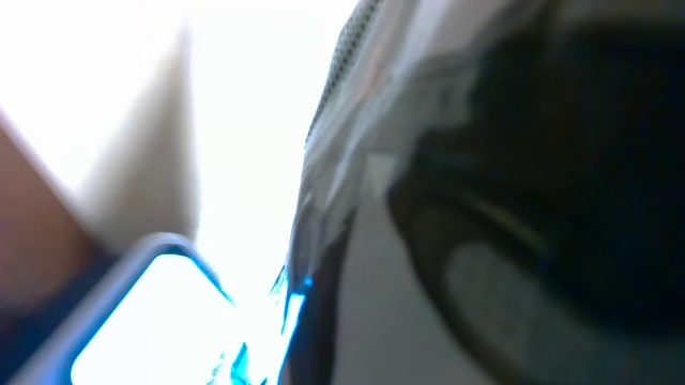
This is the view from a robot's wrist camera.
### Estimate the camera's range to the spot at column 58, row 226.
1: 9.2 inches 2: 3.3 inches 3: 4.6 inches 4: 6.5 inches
1: 9.2 inches

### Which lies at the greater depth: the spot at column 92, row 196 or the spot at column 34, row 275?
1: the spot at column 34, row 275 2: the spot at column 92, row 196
2: the spot at column 92, row 196

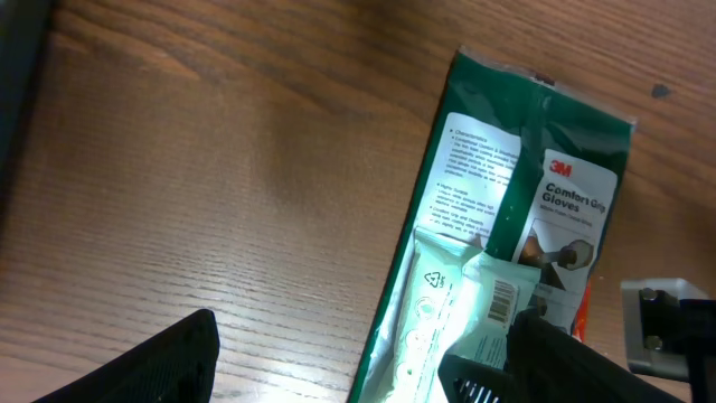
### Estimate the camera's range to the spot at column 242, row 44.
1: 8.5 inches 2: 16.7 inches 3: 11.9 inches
1: 8.5 inches

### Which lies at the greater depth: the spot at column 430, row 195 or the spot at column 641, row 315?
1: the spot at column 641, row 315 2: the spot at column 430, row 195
2: the spot at column 430, row 195

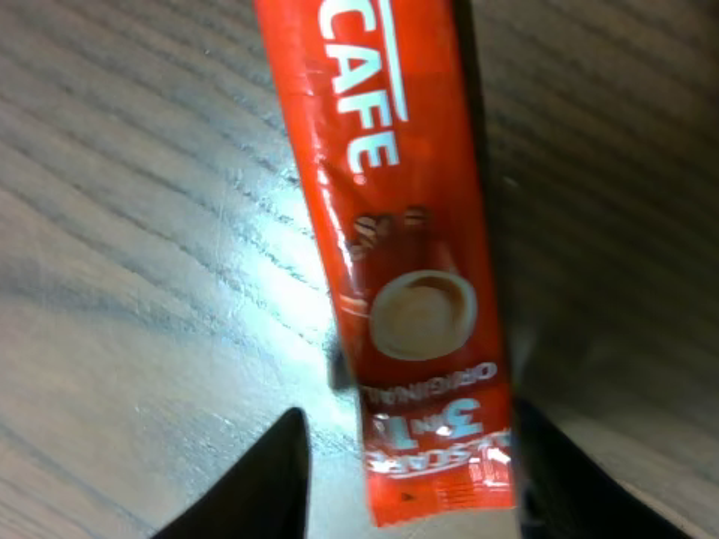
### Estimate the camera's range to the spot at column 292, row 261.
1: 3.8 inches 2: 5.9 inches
1: 3.8 inches

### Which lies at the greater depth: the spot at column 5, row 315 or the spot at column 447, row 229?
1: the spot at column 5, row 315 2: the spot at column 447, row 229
1: the spot at column 5, row 315

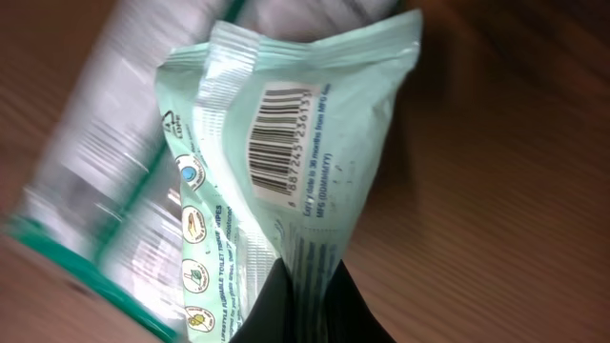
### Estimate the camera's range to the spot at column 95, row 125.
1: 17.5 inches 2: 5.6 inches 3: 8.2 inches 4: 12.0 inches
3: 8.2 inches

